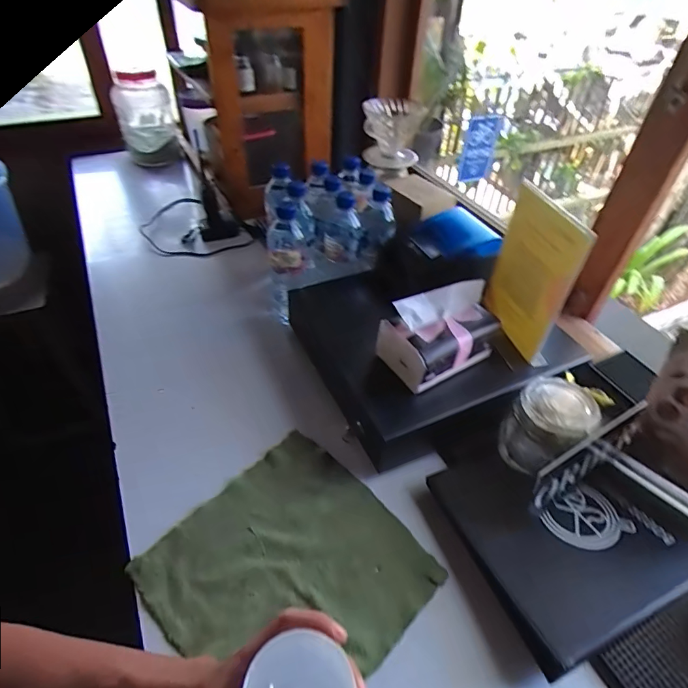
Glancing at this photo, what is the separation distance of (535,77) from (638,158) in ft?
6.055

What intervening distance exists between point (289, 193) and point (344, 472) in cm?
49.8

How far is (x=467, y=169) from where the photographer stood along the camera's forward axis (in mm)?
2106

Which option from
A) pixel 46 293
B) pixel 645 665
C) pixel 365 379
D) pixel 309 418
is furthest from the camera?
pixel 46 293

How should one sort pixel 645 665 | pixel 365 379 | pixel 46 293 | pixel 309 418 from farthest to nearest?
pixel 46 293 → pixel 309 418 → pixel 365 379 → pixel 645 665

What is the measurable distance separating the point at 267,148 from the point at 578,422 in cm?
84.7

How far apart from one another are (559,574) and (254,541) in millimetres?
350

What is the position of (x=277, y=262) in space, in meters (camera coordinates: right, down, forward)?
(-0.109, -0.133, 0.726)

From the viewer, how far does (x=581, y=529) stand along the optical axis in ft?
1.730

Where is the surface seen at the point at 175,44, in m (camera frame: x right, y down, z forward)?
(-0.410, -0.728, 1.077)

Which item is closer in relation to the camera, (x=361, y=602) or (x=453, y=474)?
(x=361, y=602)

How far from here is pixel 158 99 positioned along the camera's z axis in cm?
117.2

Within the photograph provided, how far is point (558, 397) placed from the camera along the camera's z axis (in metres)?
0.570

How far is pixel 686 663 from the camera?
0.465m

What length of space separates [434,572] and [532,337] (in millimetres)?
344

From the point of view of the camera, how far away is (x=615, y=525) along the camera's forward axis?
0.528 m

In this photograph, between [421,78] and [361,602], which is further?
[421,78]

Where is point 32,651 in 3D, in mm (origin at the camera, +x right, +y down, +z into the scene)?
(-257, 254, 367)

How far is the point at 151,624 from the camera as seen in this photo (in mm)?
473

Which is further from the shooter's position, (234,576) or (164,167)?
(164,167)

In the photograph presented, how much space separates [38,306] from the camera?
3.866 ft

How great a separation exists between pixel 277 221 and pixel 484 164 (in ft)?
5.707

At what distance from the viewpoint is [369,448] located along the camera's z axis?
625 mm
